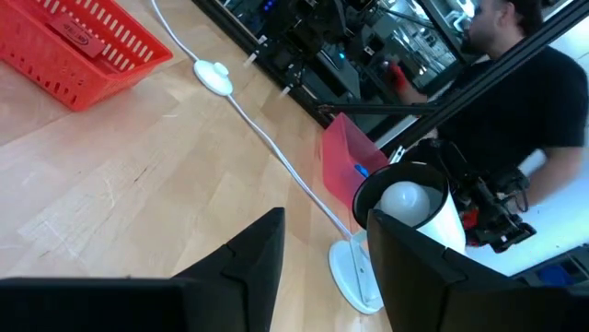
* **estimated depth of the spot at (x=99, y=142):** 25.9 centimetres
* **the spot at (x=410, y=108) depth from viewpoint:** 74.4 centimetres
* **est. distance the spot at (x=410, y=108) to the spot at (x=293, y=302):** 59.6 centimetres
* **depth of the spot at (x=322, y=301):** 34.8 centimetres
